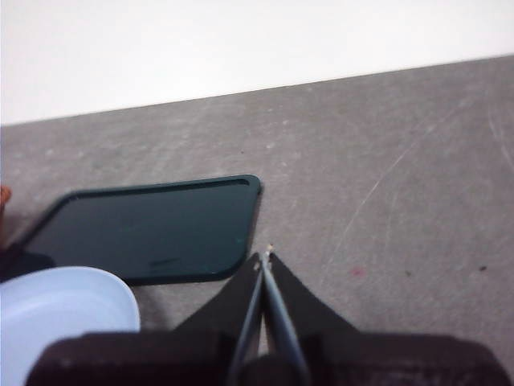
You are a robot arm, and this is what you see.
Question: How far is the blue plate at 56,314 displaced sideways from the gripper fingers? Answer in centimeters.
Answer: Left 17.4 cm.

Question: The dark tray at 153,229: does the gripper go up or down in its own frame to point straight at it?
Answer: Down.

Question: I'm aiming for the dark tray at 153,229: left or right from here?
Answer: Left.

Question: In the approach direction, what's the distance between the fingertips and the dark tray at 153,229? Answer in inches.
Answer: 9.2 in.

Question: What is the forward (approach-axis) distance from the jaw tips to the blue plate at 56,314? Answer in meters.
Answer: 0.143 m.

